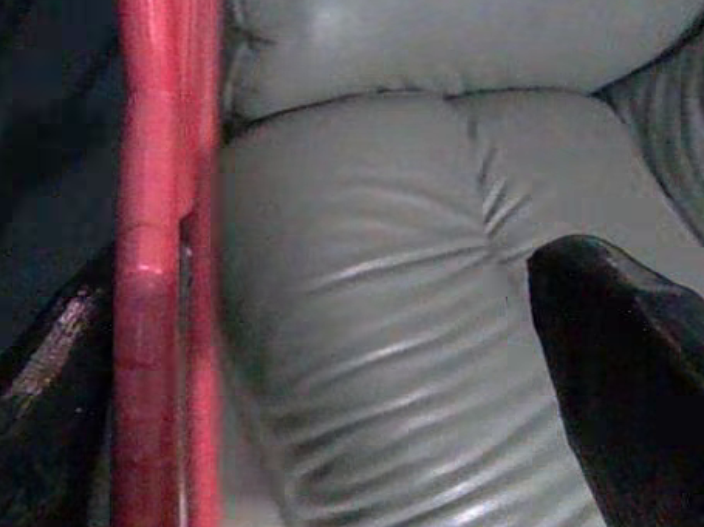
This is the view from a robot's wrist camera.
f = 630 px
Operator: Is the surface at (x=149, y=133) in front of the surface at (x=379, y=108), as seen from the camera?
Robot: Yep.
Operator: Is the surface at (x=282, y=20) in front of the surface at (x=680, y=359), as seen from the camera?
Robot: Nope.
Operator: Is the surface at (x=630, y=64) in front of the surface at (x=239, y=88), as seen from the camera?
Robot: Nope.
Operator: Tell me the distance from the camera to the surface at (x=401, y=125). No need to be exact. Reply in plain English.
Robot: Along the camera's viewing axis, the surface at (x=401, y=125) is 20 inches out.
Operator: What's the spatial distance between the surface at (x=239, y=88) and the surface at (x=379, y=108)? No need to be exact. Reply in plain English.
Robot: The segment joining the surface at (x=239, y=88) and the surface at (x=379, y=108) has a length of 5 inches.
